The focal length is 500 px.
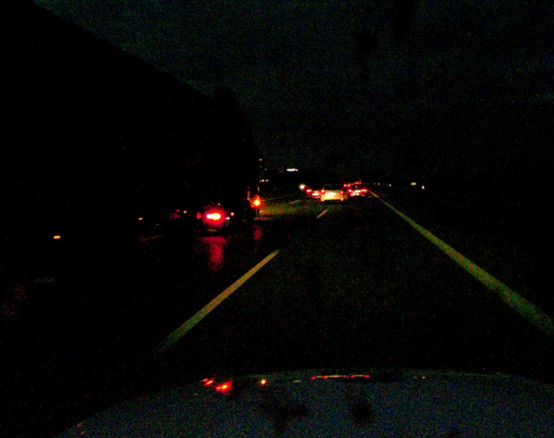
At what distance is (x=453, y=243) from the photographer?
11502 mm

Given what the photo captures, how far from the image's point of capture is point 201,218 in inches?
571

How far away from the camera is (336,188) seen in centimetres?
3474

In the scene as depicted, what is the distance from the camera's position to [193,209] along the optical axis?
48.6 feet

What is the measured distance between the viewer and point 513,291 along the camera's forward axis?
6.37m

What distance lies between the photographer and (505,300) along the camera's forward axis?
19.5ft

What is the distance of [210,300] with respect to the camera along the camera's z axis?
6.78 meters

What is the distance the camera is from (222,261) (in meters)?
10.2

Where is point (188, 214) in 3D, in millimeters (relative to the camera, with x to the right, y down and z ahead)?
(-2319, -169, 14539)

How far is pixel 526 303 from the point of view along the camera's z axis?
19.0ft
